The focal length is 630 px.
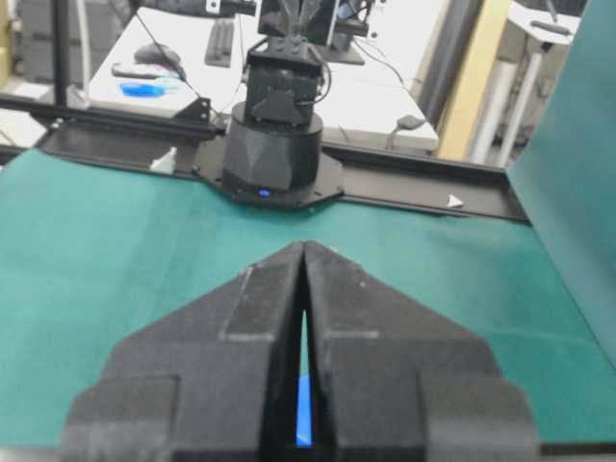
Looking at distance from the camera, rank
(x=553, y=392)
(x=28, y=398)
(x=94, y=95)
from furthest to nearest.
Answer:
(x=94, y=95) > (x=553, y=392) > (x=28, y=398)

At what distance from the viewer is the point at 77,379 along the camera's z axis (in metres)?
0.444

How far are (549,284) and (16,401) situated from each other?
0.515 metres

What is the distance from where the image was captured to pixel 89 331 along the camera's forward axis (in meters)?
0.490

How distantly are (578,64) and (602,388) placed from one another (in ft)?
1.037

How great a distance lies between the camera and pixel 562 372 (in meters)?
0.537

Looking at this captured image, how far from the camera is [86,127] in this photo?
82.2cm

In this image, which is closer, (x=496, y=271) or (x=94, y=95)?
(x=496, y=271)

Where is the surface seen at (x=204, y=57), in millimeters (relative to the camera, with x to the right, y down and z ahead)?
(-210, -386, 1320)

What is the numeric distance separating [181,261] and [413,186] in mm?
368

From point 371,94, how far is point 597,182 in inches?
30.41

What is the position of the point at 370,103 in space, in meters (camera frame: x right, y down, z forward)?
(0.133, -0.276, 1.262)

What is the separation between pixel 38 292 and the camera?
52.3cm

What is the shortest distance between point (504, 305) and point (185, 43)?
1043 millimetres

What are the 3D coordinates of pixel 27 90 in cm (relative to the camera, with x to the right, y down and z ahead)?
(-119.7, -64.8, 270.7)

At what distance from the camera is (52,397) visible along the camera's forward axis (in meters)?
0.426

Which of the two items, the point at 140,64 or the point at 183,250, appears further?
the point at 140,64

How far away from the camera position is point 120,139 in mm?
805

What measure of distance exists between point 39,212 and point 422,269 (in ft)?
1.294

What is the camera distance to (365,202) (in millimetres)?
761

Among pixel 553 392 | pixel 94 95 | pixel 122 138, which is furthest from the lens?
pixel 94 95

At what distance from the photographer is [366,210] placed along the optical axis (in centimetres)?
74.8

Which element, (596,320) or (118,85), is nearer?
(596,320)
